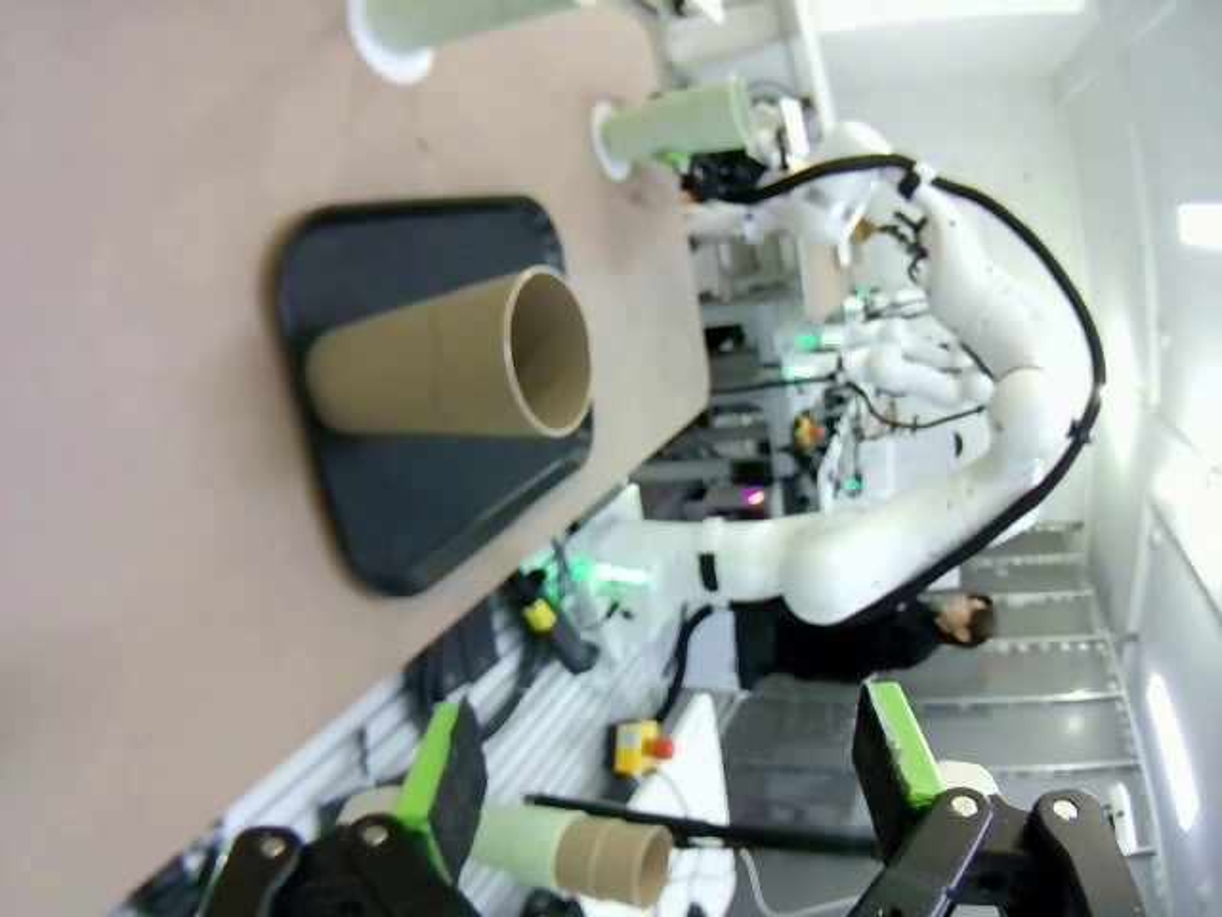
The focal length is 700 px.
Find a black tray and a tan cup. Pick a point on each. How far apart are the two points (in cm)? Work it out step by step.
Black tray: pixel (413, 501), depth ≈ 47.5 cm
Tan cup: pixel (485, 358), depth ≈ 31.5 cm
Offset in the image plane ≈ 10.9 cm
Depth offset = 47.5 - 31.5 = 16.0 cm
Total distance = √(offset in the image plane² + depth offset²) = √(10.9² + 16.0²) = 19.4 cm
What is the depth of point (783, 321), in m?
2.30
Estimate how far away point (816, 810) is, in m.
3.29
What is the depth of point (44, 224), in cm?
23.5
